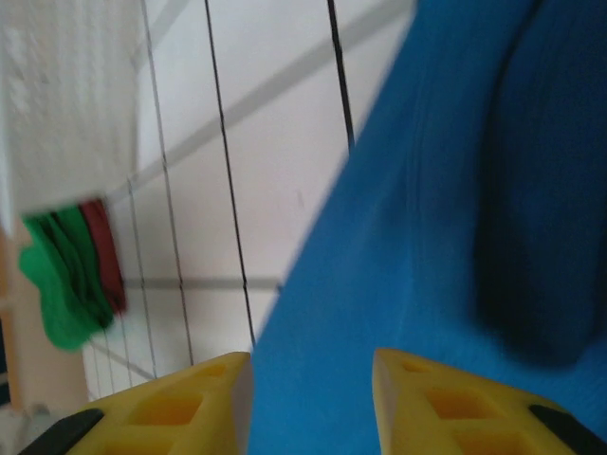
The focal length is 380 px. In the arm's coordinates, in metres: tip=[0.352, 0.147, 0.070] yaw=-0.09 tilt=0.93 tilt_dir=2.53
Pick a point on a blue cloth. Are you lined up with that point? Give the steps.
Blue cloth: at (382, 277)
Where the gripper would land if it went straight down: (430, 323)
Gap right in the image ≈ -0.021 m
Gap up in the image ≈ 0.014 m
Image right, in the arm's axes = (cos(yaw), sin(yaw)) = (cos(-0.09), sin(-0.09)) = (0.996, -0.090)
Image up, in the arm's axes = (-sin(yaw), cos(yaw)) = (0.090, 0.996)
Move = gap right × image right + gap up × image up = -0.021 × (0.996, -0.090) + 0.014 × (0.090, 0.996) = (-0.020, 0.016) m
Goal = tip + move = (0.352, 0.147) + (-0.020, 0.016) = (0.332, 0.163) m
Distance to move = √((-0.020)² + 0.016²) = 0.026 m
Lined up (within 0.02 m)? 0.026 ≥ 0.02, so no
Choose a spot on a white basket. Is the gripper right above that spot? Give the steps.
White basket: at (68, 125)
Where the gripper would land if it went straight down: (430, 323)
Gap right in the image ≈ -0.279 m
Gap up in the image ≈ 0.113 m
Image right, in the arm's axes = (cos(yaw), sin(yaw)) = (cos(-0.09), sin(-0.09)) = (0.996, -0.090)
Image up, in the arm's axes = (-sin(yaw), cos(yaw)) = (0.090, 0.996)
Move = gap right × image right + gap up × image up = -0.279 × (0.996, -0.090) + 0.113 × (0.090, 0.996) = (-0.268, 0.138) m
Goal = tip + move = (0.352, 0.147) + (-0.268, 0.138) = (0.084, 0.285) m
Distance to move = √((-0.268)² + 0.138²) = 0.301 m
Lined up (within 0.02 m)? 0.301 ≥ 0.02, so no
